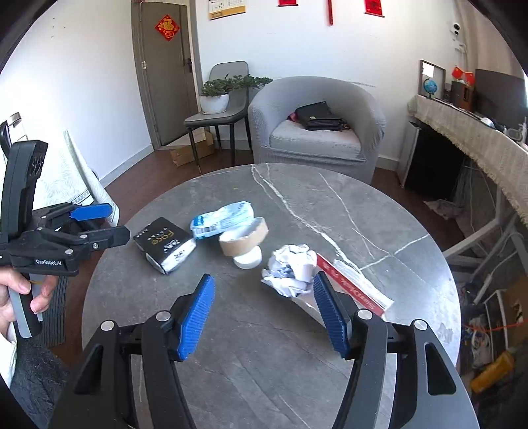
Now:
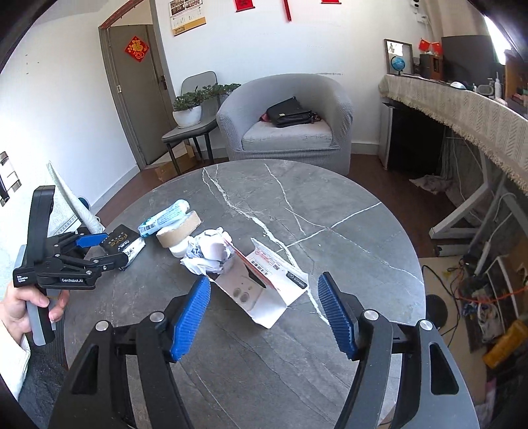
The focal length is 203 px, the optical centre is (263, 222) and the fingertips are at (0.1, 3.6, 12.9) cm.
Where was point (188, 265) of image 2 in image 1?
[275, 285]
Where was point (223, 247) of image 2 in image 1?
[313, 268]
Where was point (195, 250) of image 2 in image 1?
[282, 269]
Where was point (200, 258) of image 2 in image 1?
[290, 279]
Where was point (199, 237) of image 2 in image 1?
[286, 254]
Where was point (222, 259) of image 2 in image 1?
[310, 280]
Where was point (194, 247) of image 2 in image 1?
[283, 266]
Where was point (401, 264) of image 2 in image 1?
[445, 293]
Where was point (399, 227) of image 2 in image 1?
[442, 258]
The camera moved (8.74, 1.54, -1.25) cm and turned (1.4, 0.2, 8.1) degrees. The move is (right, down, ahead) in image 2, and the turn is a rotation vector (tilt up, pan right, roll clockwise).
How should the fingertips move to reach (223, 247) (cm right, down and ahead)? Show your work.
Same point in image 1: (313, 268)
Lens distortion: small
With the camera's turn undone = (313, 268) rotated by (-1.4, -0.2, -8.1) degrees = (319, 266)
Disparity in x = 319 - 223 = 96 px
Pixels from centre = 319 - 263 = 56 px
Depth = (focal length * move right - pixels from centre * move ahead) / disparity = (203 * 8.74 - 56 * (-1.25)) / 96 = (1774.22 - (-70)) / 96 = 1844.22 / 96 = 19.2 cm
Right of the camera: about -3.9 cm
Down from the camera: about 2.5 cm
From the fingertips = (right, down, depth) - fingertips = (-3.9, 2.5, 19.2) - (0.1, 3.6, 12.9) = (-4.0, -1.1, 6.3) cm
Between the fingers? no
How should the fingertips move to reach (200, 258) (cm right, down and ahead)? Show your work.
Same point in image 1: (290, 279)
Lens distortion: small
With the camera's turn undone = (290, 279) rotated by (-1.4, -0.2, -8.1) degrees = (298, 280)
Disparity in x = 298 - 200 = 98 px
Pixels from centre = 298 - 263 = 35 px
Depth = (focal length * move right - pixels from centre * move ahead) / disparity = (203 * 8.74 - 35 * (-1.25)) / 98 = (1774.22 - (-43.75)) / 98 = 1817.97 / 98 = 18.6 cm
Right of the camera: about -6.0 cm
Down from the camera: about 3.4 cm
From the fingertips = (right, down, depth) - fingertips = (-6.0, 3.4, 18.6) - (0.1, 3.6, 12.9) = (-6.1, -0.2, 5.7) cm
Between the fingers? no
